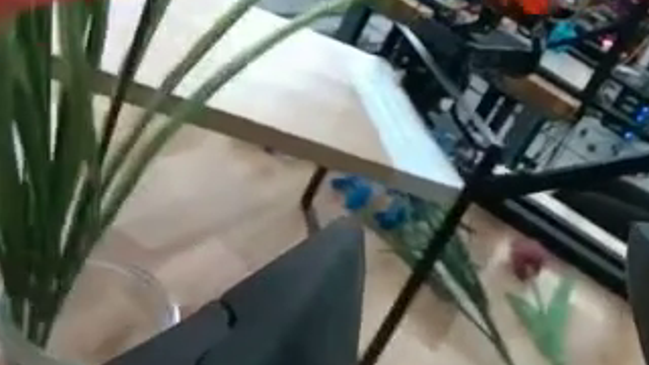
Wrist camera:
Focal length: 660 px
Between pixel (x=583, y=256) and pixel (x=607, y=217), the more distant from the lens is pixel (x=607, y=217).
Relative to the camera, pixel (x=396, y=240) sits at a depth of 23.7 in.
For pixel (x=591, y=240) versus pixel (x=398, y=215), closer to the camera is pixel (x=398, y=215).
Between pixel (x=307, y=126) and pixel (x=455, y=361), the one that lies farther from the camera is pixel (x=455, y=361).
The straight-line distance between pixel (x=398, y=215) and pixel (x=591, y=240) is 12.2 in.
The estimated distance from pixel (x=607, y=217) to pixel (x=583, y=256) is 65.2 in.
